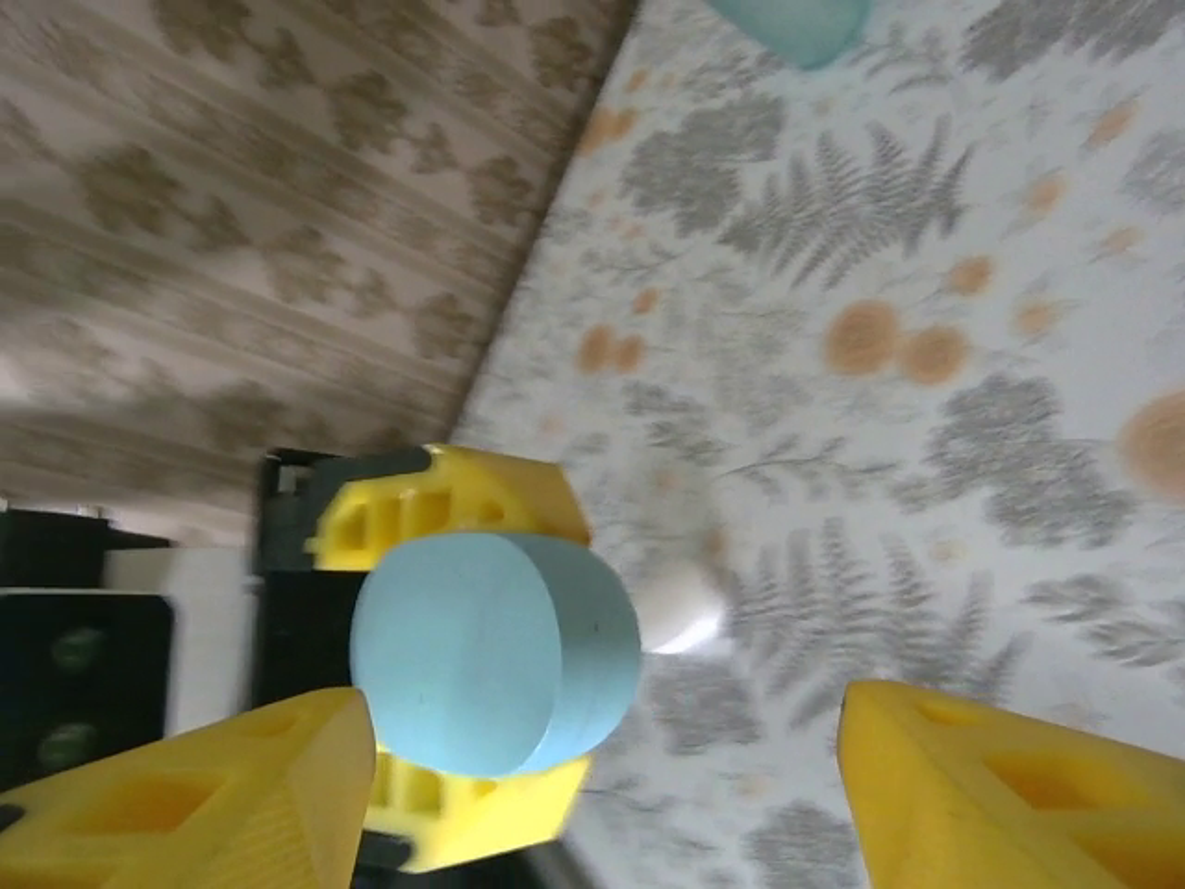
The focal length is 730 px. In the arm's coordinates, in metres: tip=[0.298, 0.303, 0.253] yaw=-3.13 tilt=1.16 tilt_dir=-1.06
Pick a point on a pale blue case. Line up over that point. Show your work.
Pale blue case: pixel (489, 652)
Going straight down, the gripper lands at: (1138, 777)
Gap right in the image ≈ -0.025 m
Gap up in the image ≈ 0.012 m
Image right, in the arm's axes = (cos(yaw), sin(yaw)) = (cos(-3.13), sin(-3.13)) = (-1.000, -0.012)
Image up, in the arm's axes = (-sin(yaw), cos(yaw)) = (0.012, -1.000)
Move = gap right × image right + gap up × image up = -0.025 × (-1.000, -0.012) + 0.012 × (0.012, -1.000) = (0.025, -0.012) m
Target = tip + move = (0.298, 0.303) + (0.025, -0.012) = (0.323, 0.291) m
Distance to move = √(0.025² + (-0.012)²) = 0.028 m
Already lined up (within 0.02 m)? 0.028 ≥ 0.02, so no
